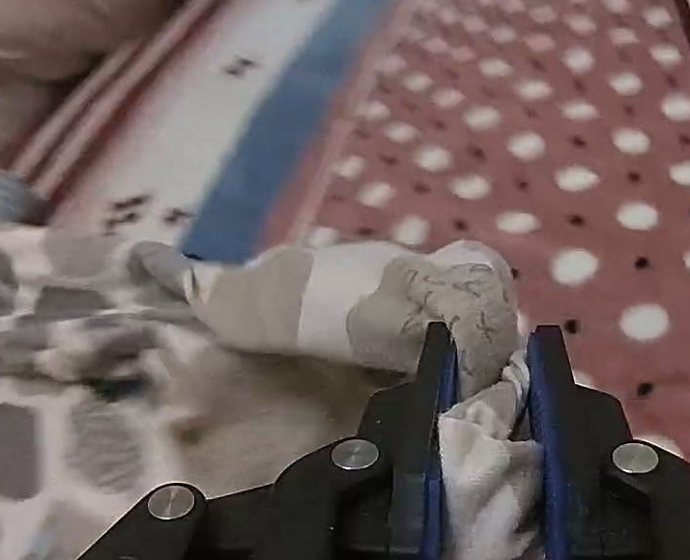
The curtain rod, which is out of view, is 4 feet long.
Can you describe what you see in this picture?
Black gripper jaws with blue inner pads are pinching a bunched-up, pale patterned cloth above a reddish fabric with white dots and a blue stripe.

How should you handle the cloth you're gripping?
Hold it firmly but gently, and lift it slowly so it doesn't snag or stretch.

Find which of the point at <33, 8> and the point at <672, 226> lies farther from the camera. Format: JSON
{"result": "point at <33, 8>"}

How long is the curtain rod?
4 feet

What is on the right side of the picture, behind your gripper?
Reddish fabric with white dots

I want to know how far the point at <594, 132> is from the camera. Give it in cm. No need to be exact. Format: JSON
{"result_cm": 30}

